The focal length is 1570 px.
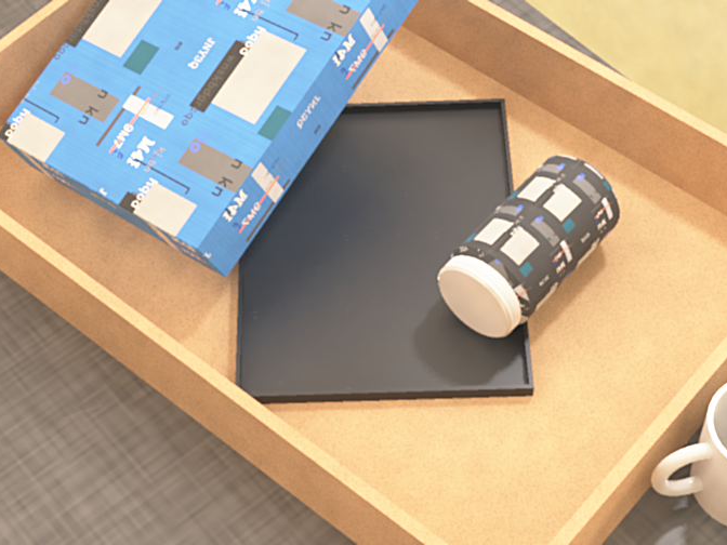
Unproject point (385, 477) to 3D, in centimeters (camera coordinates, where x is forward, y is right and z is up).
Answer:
(108.2, 1.5, -14.1)

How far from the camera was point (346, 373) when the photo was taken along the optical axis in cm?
112.9

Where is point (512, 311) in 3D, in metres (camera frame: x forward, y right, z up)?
(1.099, 0.104, -0.028)

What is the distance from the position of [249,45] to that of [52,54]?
218 mm

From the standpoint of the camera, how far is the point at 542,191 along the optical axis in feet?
3.715

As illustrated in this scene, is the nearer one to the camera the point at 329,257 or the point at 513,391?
the point at 513,391

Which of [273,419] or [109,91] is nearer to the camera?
[273,419]

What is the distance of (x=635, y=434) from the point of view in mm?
1098

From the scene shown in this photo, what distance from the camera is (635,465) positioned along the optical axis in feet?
3.292

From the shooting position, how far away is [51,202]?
1.232 m

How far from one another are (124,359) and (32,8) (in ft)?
1.277

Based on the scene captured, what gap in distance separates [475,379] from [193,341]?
0.208 metres

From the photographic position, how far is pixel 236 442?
108.8 cm

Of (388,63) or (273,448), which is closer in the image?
(273,448)

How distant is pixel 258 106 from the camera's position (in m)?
1.122

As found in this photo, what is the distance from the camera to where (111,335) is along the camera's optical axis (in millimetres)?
1120

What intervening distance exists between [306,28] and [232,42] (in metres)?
0.059
